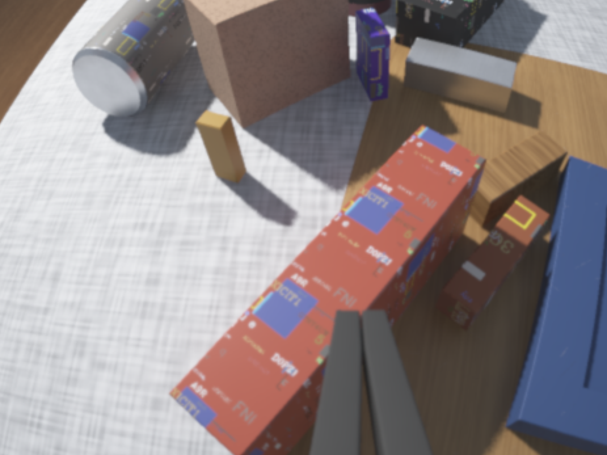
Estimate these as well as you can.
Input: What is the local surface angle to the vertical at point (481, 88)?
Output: 0 degrees
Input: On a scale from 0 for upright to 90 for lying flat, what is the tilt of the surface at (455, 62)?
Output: 90 degrees
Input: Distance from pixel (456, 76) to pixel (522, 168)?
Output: 99 millimeters
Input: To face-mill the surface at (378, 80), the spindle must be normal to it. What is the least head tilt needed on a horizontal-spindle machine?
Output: 0 degrees
